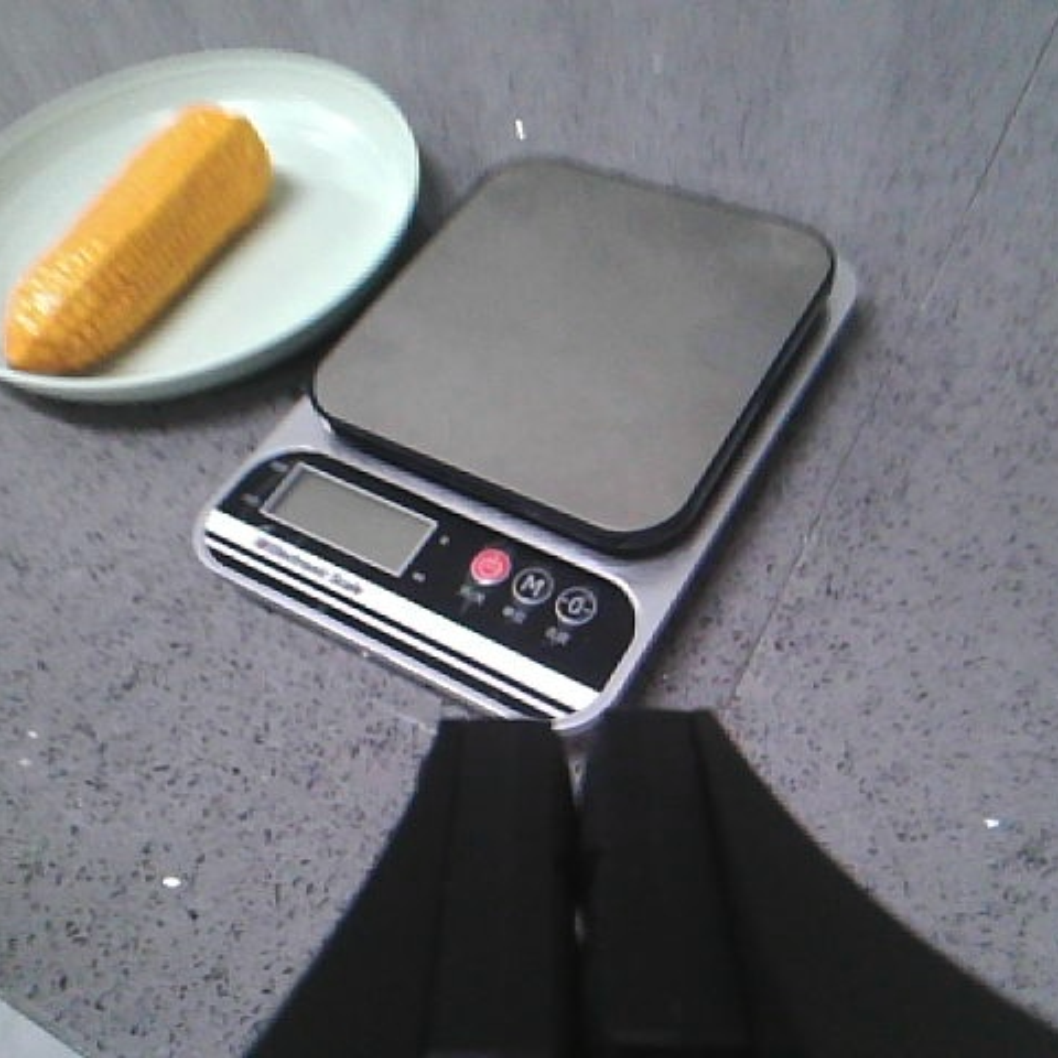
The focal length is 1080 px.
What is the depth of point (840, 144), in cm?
46.5
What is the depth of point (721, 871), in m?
0.084
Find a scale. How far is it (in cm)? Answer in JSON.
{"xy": [516, 461], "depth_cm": 33.5}
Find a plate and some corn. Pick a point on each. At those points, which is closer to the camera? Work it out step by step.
Plate: at (340, 142), depth ≈ 48.3 cm
Corn: at (192, 186), depth ≈ 42.8 cm
Depths: 42.8 < 48.3
Closer: corn
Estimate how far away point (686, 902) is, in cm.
8.2
